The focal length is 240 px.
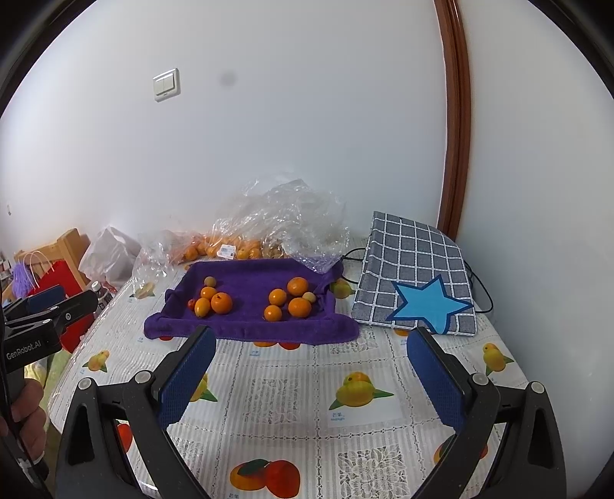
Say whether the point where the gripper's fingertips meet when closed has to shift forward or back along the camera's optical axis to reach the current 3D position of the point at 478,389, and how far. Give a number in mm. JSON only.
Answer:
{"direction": "back", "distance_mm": 71}

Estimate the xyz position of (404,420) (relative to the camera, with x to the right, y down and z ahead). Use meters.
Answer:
(0.121, 0.205, 0.238)

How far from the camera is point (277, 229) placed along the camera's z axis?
607 millimetres

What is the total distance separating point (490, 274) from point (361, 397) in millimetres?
453

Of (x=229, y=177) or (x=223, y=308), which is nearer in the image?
(x=223, y=308)

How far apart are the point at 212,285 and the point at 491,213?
69.2cm

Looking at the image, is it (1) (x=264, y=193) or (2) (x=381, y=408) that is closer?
(2) (x=381, y=408)

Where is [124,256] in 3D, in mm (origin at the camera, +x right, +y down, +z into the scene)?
(-643, -15, 633)

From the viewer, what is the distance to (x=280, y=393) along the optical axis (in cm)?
29.4

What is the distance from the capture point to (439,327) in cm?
35.0

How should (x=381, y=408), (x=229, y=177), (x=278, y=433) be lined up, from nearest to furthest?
(x=278, y=433) < (x=381, y=408) < (x=229, y=177)

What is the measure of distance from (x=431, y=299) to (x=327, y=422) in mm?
291

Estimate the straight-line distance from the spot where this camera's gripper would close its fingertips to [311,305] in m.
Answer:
0.322

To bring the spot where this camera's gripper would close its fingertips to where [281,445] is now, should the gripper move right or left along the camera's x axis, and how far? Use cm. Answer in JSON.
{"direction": "left", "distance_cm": 3.8}

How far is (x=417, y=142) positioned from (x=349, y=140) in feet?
0.646

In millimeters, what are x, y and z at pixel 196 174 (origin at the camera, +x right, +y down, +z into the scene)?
(-336, -256, 608)

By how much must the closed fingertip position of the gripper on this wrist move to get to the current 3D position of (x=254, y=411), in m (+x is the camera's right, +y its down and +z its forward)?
(-0.077, 0.166, 0.137)

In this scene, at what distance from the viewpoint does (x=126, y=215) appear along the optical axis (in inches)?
26.31

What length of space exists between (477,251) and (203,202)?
0.803m

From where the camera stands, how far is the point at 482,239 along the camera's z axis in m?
0.501

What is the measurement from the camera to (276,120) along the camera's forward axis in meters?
0.536

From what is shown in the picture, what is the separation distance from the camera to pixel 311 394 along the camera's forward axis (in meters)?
0.292

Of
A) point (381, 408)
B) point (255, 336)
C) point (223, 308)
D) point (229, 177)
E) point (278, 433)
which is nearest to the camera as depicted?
point (278, 433)

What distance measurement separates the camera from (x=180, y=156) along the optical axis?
0.575 m

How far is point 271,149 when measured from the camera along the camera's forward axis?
0.580 metres

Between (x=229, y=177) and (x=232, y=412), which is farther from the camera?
(x=229, y=177)

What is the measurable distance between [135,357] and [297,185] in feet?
1.857
